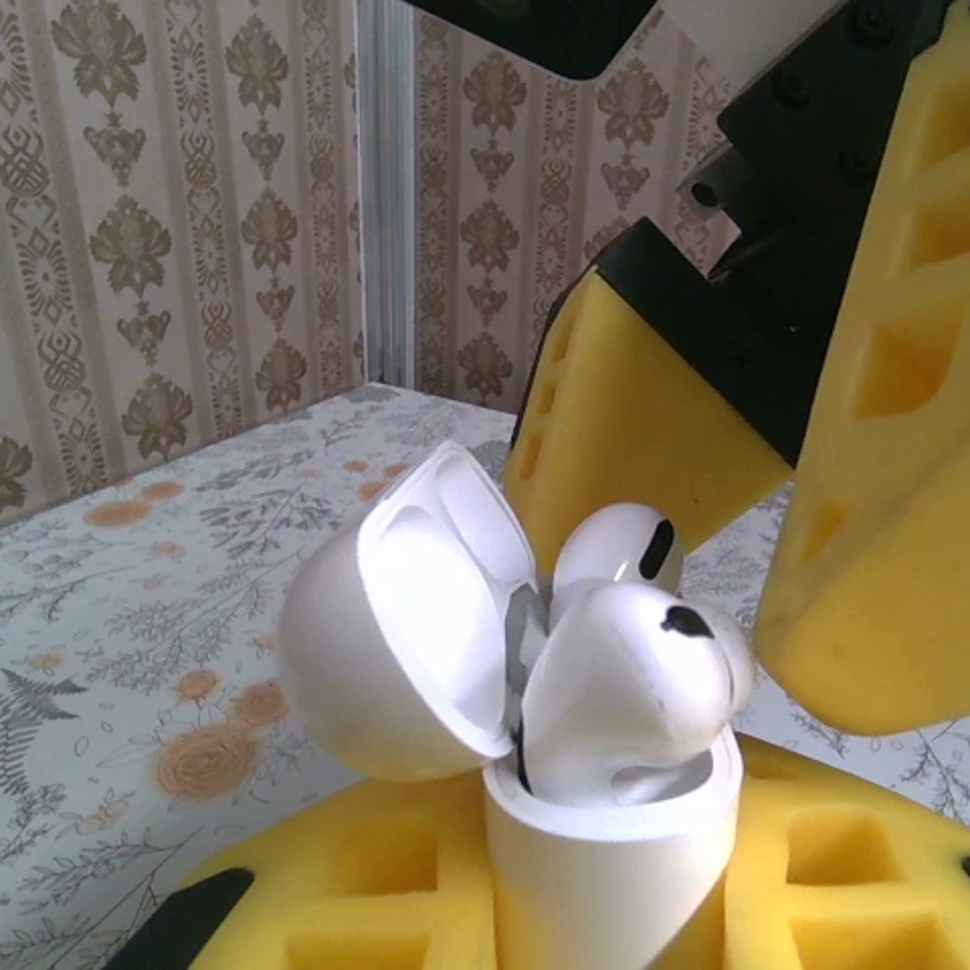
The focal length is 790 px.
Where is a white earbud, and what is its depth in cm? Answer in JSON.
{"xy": [639, 677], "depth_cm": 6.0}
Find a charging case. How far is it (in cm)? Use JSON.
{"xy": [397, 631], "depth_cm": 6.2}
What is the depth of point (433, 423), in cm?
74.9
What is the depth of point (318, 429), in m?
0.714
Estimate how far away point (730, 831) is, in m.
0.066
